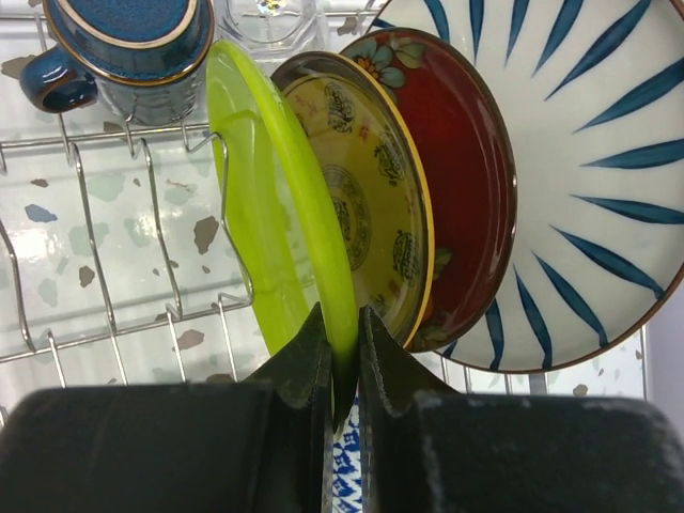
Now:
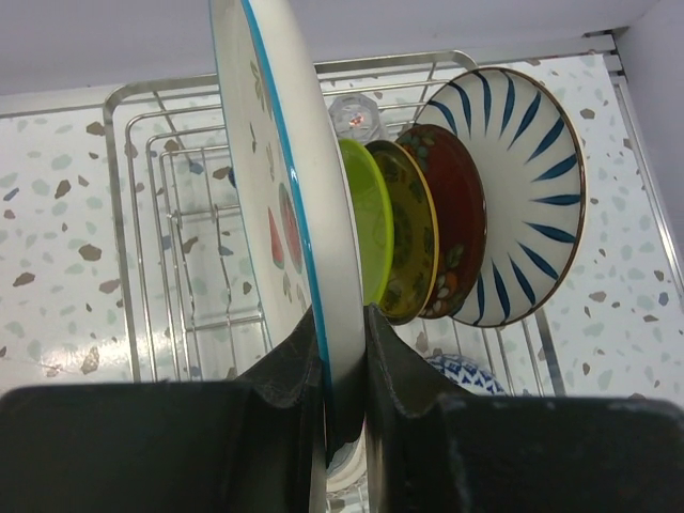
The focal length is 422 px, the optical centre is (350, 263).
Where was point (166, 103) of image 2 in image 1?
out of view
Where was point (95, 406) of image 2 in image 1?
on the gripper
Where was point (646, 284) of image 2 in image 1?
hidden
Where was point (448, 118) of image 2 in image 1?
[437, 18]
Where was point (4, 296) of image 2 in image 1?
out of view
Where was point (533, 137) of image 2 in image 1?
[607, 85]
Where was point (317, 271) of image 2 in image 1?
moved
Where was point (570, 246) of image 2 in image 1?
[640, 290]
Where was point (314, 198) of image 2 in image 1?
moved
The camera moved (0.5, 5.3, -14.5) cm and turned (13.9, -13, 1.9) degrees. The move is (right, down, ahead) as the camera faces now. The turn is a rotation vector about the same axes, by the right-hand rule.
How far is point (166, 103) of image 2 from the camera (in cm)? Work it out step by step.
Match in image 1: out of view, so can't triangulate
Depth by eye ≈ 43.8 cm
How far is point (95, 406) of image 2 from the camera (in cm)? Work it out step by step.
Match in image 1: it moves with the camera, so can't triangulate
Depth by eye ≈ 3.3 cm
